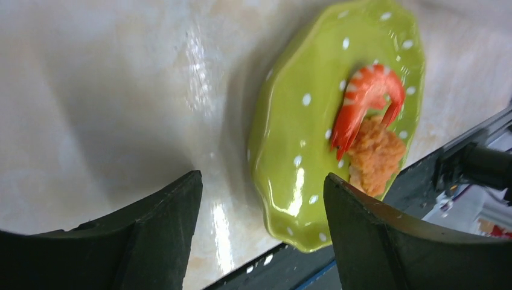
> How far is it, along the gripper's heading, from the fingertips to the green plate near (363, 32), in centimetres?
10.1 cm
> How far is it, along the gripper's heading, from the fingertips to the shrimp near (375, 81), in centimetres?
7.3 cm
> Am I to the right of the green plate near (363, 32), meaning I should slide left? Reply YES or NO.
NO
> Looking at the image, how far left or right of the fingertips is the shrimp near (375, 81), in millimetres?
82 mm to the right
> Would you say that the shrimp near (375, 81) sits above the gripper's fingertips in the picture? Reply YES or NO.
YES
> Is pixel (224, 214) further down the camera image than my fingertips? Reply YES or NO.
YES
